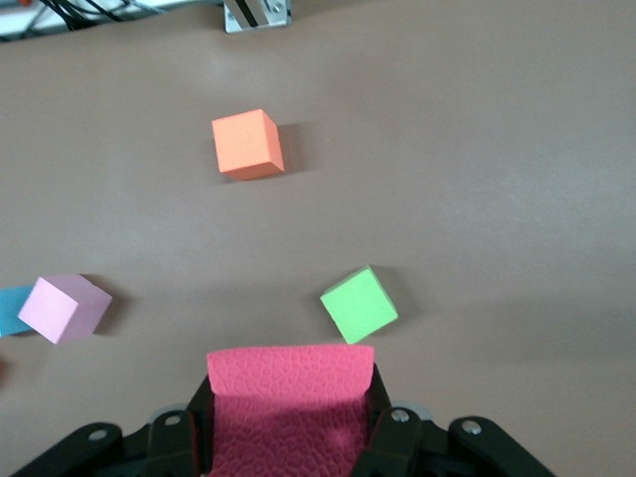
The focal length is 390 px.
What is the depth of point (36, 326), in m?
0.468
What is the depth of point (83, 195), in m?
0.528
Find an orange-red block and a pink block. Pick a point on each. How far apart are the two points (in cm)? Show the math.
Orange-red block: at (245, 138), depth ≈ 42.5 cm
Pink block: at (65, 307), depth ≈ 46.3 cm
Difference in the image plane ≈ 30.0 cm
Depth difference = 46.3 - 42.5 = 3.8 cm
Distance = √(difference in the image plane² + depth difference²) = √(30.0² + 3.8²) = 30.2 cm
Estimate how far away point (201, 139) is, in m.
0.500
